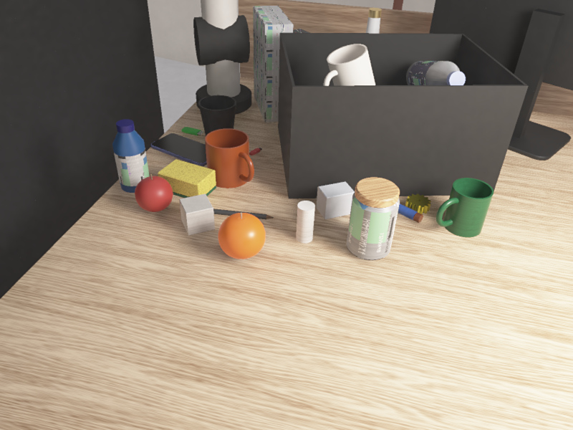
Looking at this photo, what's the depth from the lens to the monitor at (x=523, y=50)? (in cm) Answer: 106.5cm
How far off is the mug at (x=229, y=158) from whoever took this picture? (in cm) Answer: 92.4cm
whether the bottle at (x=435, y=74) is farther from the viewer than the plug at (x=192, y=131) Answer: no
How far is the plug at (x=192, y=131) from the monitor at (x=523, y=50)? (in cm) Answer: 74.1cm
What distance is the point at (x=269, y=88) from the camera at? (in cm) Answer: 115.1cm
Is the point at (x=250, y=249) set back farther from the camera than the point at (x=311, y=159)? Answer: no
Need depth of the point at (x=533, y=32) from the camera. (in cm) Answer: 103.6cm
